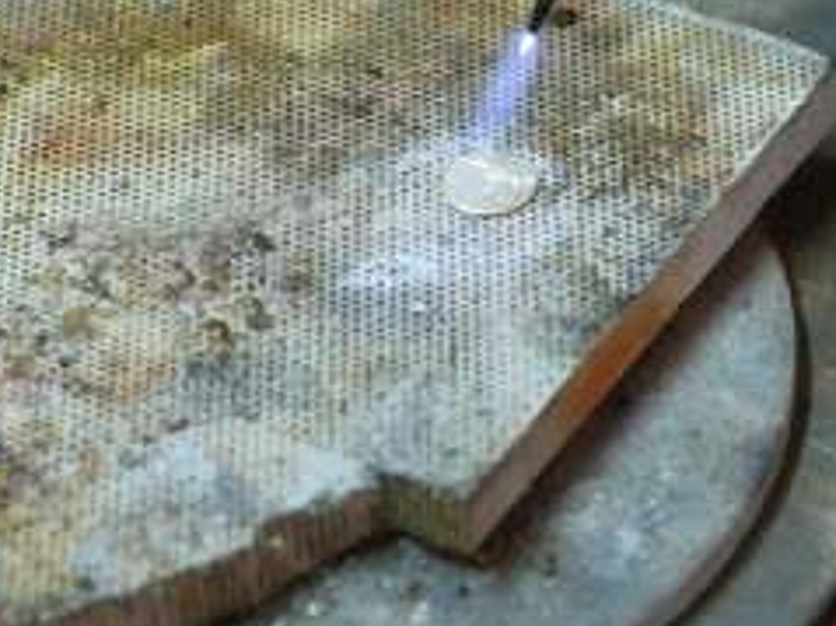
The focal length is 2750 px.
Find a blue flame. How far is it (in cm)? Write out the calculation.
Pixel: (505, 92)
Endpoints: (477, 148), (533, 33)
Size in the image = √((533 - 477)² + (148 - 33)²) = 128 px
True size ≈ 2.3 cm
Distance = focal length × true size / size in the image = 2750 × 2.3 / 128 = 49.4 cm
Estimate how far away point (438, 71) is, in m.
0.50
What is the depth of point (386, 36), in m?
0.51
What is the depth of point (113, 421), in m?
0.45
